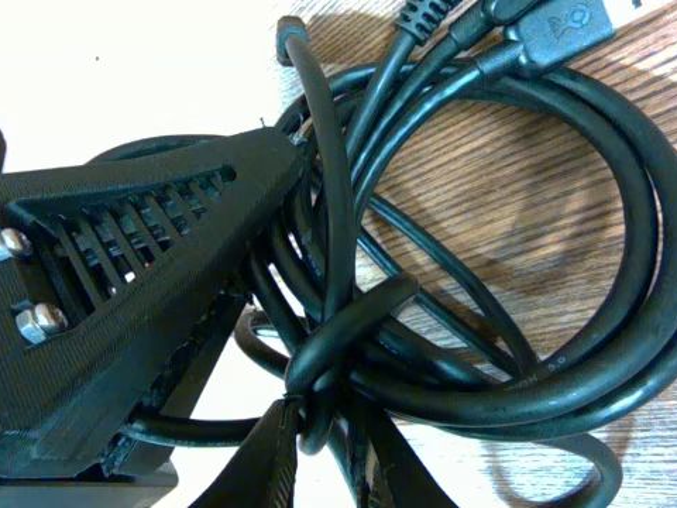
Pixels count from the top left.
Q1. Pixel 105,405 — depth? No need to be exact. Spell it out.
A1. Eight centimetres.

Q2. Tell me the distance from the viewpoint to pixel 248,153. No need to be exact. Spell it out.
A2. Eleven centimetres.

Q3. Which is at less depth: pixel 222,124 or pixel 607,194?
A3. Pixel 607,194.

